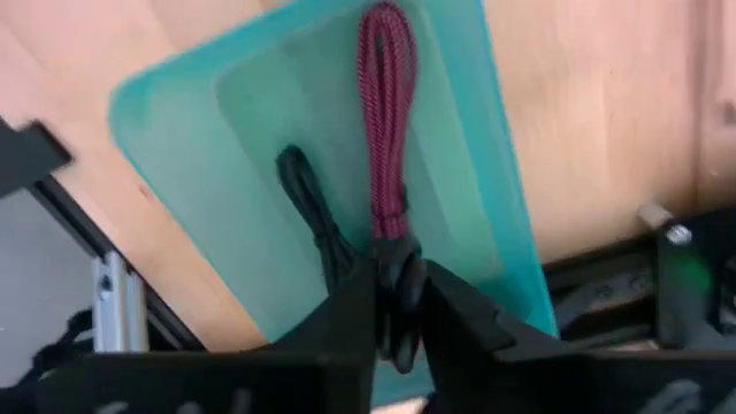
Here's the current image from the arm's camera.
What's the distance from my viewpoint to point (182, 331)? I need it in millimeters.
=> around 250 millimeters
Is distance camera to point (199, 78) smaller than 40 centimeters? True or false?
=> true
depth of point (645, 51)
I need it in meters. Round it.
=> around 0.16 meters
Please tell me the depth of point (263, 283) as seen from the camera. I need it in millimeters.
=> around 229 millimeters
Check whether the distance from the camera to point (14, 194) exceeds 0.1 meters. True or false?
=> true
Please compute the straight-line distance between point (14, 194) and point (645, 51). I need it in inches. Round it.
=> around 12 inches
